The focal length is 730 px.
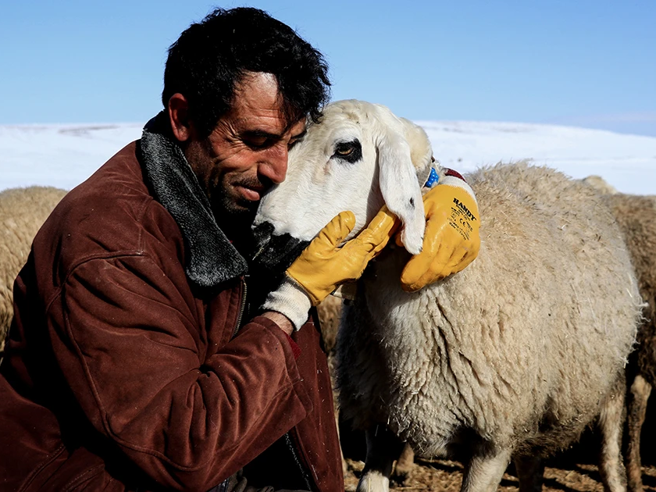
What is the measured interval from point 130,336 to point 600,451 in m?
3.47

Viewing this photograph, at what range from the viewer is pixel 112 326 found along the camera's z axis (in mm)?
1679

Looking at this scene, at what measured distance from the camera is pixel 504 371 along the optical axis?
2.83m

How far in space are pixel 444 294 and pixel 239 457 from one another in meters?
1.22

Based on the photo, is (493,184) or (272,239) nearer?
(272,239)

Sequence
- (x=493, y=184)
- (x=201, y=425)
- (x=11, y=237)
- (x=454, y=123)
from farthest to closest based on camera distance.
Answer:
(x=454, y=123), (x=11, y=237), (x=493, y=184), (x=201, y=425)

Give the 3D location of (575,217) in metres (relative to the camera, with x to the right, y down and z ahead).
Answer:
(1.25, -0.14, 3.67)

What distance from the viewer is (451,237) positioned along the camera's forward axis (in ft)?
8.12

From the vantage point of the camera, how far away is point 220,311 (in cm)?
206

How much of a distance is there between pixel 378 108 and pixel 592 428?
275 cm

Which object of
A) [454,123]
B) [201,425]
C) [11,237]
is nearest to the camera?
[201,425]

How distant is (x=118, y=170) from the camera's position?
1.97 m

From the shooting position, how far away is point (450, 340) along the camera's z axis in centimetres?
277

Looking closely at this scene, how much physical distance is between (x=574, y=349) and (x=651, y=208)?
2.43 m

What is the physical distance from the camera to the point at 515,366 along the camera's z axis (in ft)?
9.35

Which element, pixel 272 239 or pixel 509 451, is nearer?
pixel 272 239

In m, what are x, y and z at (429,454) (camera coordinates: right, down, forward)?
(0.41, 0.83, 2.93)

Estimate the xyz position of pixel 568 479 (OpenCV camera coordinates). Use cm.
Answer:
(170, 165, 516)

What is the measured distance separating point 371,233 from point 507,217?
101 cm

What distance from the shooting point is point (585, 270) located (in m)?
3.43

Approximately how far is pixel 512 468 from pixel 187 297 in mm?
4065

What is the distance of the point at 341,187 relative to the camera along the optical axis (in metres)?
2.39

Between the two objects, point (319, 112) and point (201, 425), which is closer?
point (201, 425)
